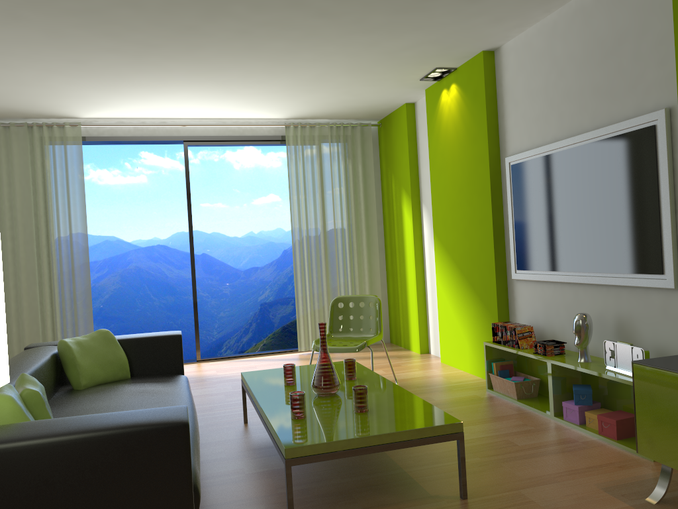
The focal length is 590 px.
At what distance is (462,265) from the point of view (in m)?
5.14

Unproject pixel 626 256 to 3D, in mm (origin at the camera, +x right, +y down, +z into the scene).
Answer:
(1644, 13, 3355)

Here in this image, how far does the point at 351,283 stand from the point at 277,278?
6196mm

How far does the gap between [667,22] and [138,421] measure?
3.12 metres

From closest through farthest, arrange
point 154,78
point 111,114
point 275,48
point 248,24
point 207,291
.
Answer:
1. point 248,24
2. point 275,48
3. point 154,78
4. point 111,114
5. point 207,291

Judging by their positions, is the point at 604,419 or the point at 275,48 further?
the point at 275,48

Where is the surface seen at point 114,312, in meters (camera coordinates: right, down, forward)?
(-4.53, 1.17, 11.87)

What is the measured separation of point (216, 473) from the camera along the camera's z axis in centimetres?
311

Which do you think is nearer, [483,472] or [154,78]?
[483,472]

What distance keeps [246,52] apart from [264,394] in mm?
2501

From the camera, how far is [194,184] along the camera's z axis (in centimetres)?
1247

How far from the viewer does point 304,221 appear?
661cm

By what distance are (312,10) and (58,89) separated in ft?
8.41

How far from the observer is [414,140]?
6163 mm

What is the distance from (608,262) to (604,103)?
948mm

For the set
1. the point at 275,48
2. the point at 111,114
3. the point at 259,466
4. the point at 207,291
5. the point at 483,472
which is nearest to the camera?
the point at 483,472

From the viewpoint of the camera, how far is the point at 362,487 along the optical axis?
2819 millimetres

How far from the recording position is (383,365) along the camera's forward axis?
5.70 metres

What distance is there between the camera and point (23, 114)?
5719mm

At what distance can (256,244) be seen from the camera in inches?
501

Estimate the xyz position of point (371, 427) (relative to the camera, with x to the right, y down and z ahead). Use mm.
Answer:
(146, 770, 2621)

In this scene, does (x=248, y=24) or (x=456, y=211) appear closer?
(x=248, y=24)

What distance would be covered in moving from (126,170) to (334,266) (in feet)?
23.2
